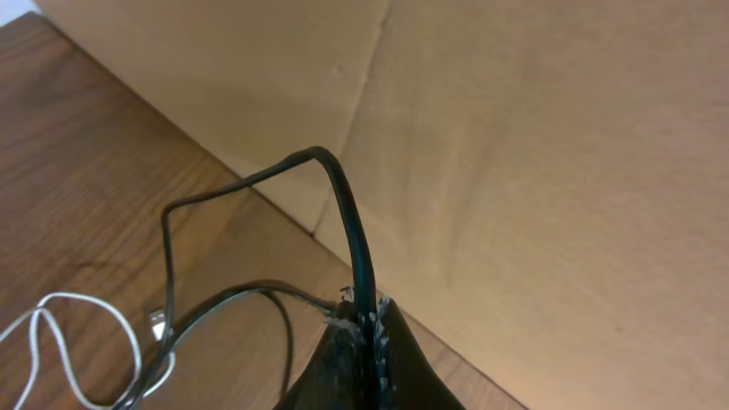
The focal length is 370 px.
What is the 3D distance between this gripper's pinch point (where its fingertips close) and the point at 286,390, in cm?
30.3

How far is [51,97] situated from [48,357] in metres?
0.269

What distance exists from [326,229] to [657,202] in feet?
0.922

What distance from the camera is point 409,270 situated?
299mm

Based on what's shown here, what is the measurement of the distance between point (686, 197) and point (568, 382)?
21.0cm

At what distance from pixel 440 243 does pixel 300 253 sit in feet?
0.676

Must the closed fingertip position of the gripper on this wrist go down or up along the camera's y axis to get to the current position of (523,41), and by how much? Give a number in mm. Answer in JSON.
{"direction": "up", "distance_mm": 82}

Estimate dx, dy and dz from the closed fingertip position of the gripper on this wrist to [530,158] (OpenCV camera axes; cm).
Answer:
(6.3, -5.1, 4.2)

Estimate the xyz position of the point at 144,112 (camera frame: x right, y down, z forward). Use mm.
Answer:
(-244, -102, 414)

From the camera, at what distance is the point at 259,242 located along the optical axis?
39.3 cm

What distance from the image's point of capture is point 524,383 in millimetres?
330

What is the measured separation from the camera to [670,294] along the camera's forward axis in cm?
14.2

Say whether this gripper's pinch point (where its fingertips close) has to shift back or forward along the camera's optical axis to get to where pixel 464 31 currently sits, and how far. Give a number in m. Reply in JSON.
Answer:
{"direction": "forward", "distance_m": 0.021}

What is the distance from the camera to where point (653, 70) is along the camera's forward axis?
3.65 inches

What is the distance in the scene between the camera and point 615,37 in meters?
0.092

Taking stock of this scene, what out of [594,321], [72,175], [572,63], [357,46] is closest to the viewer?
[572,63]

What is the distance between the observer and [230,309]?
0.365m

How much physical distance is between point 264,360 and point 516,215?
11.45 inches

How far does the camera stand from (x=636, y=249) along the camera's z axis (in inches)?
5.37

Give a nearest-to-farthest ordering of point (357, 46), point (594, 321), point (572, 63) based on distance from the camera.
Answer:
point (572, 63), point (357, 46), point (594, 321)

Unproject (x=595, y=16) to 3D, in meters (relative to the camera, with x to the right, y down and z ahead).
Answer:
(0.058, -0.046, 0.091)

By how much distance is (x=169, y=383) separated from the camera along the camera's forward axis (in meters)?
0.333

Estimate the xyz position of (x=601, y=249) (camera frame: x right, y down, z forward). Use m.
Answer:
(0.097, 0.019, 0.147)

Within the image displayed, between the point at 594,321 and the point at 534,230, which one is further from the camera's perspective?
the point at 594,321

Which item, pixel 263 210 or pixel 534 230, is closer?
pixel 534 230

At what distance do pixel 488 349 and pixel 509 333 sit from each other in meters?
0.066

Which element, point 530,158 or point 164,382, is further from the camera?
point 164,382
